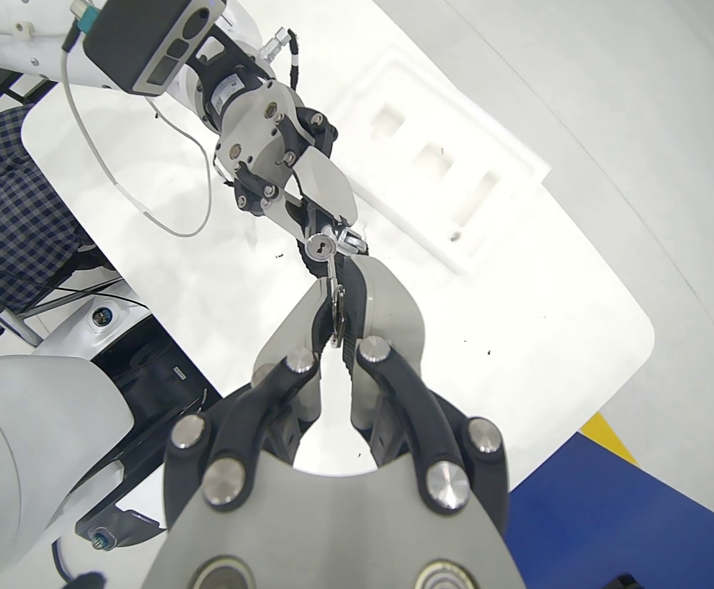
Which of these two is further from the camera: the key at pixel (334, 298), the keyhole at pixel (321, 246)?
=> the keyhole
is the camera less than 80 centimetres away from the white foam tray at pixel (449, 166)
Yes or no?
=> yes
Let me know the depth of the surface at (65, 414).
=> 33.2 centimetres
